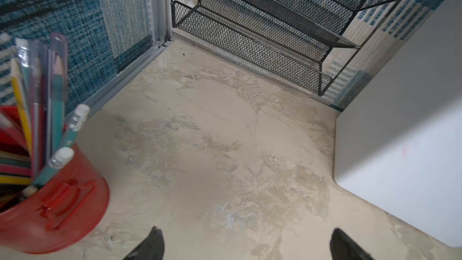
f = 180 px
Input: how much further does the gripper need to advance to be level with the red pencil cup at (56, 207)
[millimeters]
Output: 37 mm.
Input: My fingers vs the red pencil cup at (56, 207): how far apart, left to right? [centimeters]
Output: Left: 14.8 cm.
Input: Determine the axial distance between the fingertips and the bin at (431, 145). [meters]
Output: 0.133 m.
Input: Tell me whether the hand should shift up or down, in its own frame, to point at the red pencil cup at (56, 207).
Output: Down.
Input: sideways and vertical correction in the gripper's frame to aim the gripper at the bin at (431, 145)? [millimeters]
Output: Right: 230 mm, down: 25 mm.
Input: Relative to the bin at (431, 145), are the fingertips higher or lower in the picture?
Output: Lower.
